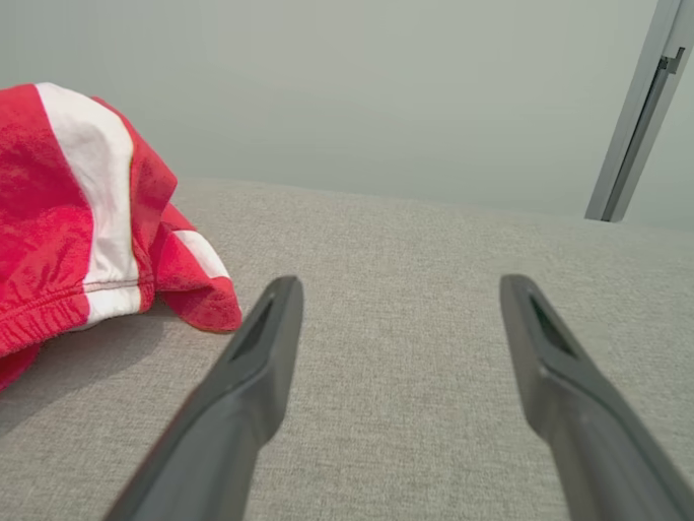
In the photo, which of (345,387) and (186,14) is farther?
(186,14)

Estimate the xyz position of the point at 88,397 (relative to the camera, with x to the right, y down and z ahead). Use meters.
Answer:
(-0.112, 0.060, 0.239)

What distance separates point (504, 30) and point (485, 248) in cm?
37.6

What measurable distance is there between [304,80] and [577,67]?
362 mm

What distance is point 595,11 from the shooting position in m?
0.578

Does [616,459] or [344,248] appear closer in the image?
[616,459]

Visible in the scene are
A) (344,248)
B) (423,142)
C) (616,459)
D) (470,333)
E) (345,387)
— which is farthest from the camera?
(423,142)

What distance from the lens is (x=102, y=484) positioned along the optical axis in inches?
8.00

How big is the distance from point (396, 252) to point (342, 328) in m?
0.094

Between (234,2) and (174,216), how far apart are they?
419 millimetres

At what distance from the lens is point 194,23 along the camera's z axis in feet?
2.043

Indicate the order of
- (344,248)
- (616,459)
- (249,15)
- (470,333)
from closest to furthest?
(616,459), (470,333), (344,248), (249,15)

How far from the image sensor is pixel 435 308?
11.83 inches

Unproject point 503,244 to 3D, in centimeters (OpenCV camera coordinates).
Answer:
(12.1, -1.1, 37.8)

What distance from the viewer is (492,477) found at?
20.8 cm

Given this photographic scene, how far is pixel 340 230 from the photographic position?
15.21 inches

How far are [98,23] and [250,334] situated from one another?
0.682 metres

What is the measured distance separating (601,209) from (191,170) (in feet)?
1.999

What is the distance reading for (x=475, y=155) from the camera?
2.274 feet

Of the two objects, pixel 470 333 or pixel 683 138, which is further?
pixel 683 138

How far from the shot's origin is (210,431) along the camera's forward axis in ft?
0.240

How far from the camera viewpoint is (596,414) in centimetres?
6.8

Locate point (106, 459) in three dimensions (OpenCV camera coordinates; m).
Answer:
(-0.093, 0.078, 0.213)
